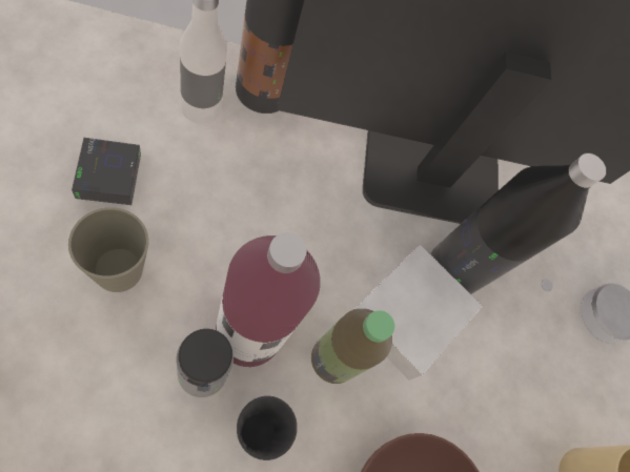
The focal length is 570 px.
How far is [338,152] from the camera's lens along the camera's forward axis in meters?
0.874

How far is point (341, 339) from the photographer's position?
617 mm

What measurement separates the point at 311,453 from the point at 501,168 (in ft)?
1.762

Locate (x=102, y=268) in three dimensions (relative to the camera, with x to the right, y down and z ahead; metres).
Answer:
(-0.272, 0.042, 0.730)

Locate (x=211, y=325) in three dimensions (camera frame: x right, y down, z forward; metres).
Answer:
(-0.133, 0.116, 0.736)

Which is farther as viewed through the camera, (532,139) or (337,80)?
(532,139)

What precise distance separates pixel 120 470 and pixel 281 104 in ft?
1.635

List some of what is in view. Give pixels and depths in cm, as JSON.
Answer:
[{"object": "bottle", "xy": [266, 295], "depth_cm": 49.3}, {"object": "jar", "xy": [204, 362], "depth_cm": 59.6}, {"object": "box", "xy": [421, 310], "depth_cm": 75.0}]

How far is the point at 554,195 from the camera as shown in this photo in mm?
587

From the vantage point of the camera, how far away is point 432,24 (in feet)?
2.024

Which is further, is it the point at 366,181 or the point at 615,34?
the point at 366,181

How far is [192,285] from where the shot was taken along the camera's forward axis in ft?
2.462

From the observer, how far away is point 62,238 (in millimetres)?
738

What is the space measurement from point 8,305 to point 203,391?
0.881 feet

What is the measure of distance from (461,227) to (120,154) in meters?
0.466

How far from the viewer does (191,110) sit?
2.678 ft

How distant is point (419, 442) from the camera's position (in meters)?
0.692
